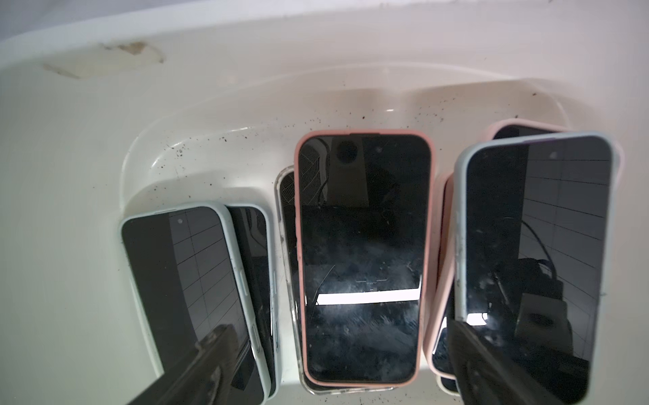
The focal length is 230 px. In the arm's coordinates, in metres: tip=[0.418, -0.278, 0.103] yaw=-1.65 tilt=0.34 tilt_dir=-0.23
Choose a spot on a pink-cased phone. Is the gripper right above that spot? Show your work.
Pink-cased phone: pixel (363, 255)
Where the gripper would land: (329, 284)
Error right in the picture ≈ 0.020 m
Error up in the picture ≈ 0.017 m
Picture right, in the arm's axes = (cos(yaw), sin(yaw)) = (cos(-1.65), sin(-1.65)) = (-0.079, -0.997)
Picture up, in the arm's axes = (-sin(yaw), cos(yaw)) = (0.997, -0.079)
Move = error right × picture right + error up × picture up = 0.020 × (-0.079, -0.997) + 0.017 × (0.997, -0.079) = (0.015, -0.021) m
Goal = tip + move = (0.418, -0.278) + (0.015, -0.021) = (0.433, -0.299) m
Length of the move = √(0.015² + (-0.021)²) = 0.026 m
Lined up (within 0.02 m)? 0.026 ≥ 0.02, so no
